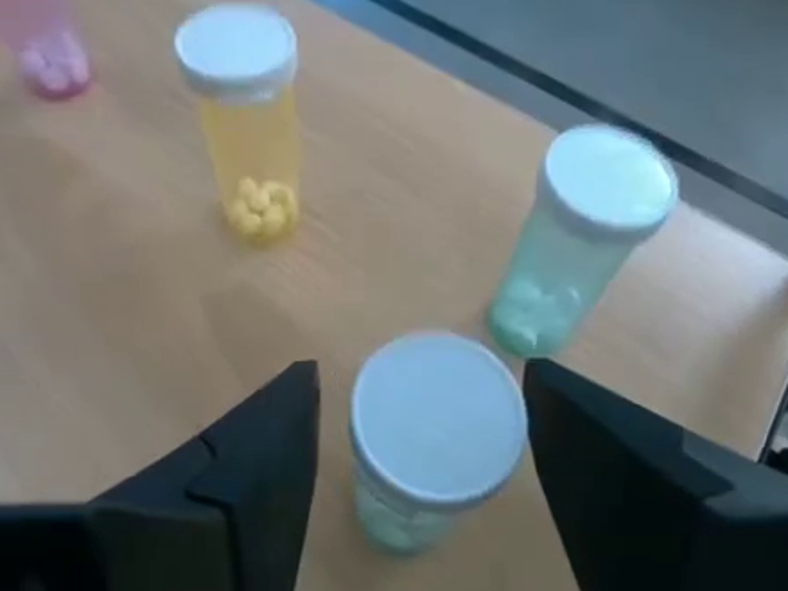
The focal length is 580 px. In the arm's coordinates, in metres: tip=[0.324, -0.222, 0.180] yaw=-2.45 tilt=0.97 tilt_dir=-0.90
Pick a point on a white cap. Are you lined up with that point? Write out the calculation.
White cap: pixel (438, 424)
Where the gripper would land, going straight down: (432, 381)
Gap right in the image ~ -0.003 m
Gap up in the image ~ -0.016 m
Image right, in the arm's axes = (cos(yaw), sin(yaw)) = (cos(-2.45), sin(-2.45)) = (-0.770, -0.638)
Image up, in the arm's axes = (-sin(yaw), cos(yaw)) = (0.638, -0.770)
Move = gap right * image right + gap up * image up = -0.003 * (-0.770, -0.638) + (-0.016) * (0.638, -0.770) = (-0.008, 0.014) m
Goal = tip + move = (0.324, -0.222) + (-0.008, 0.014) = (0.316, -0.208) m
Distance to move = sqrt((-0.008)**2 + 0.014**2) = 0.016 m
Lined up (within 0.02 m)? 0.016 < 0.02, so yes
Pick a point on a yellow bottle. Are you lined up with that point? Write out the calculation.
Yellow bottle: pixel (234, 42)
Where the gripper would land, going straight down: (432, 381)
Gap right in the image ~ -0.043 m
Gap up in the image ~ 0.068 m
Image right, in the arm's axes = (cos(yaw), sin(yaw)) = (cos(-2.45), sin(-2.45)) = (-0.770, -0.638)
Image up, in the arm's axes = (-sin(yaw), cos(yaw)) = (0.638, -0.770)
Move = gap right * image right + gap up * image up = -0.043 * (-0.770, -0.638) + 0.068 * (0.638, -0.770) = (0.076, -0.025) m
Goal = tip + move = (0.324, -0.222) + (0.076, -0.025) = (0.400, -0.247) m
Distance to move = sqrt(0.076**2 + (-0.025)**2) = 0.080 m
Lined up (within 0.02 m)? 0.080 >= 0.02, so no
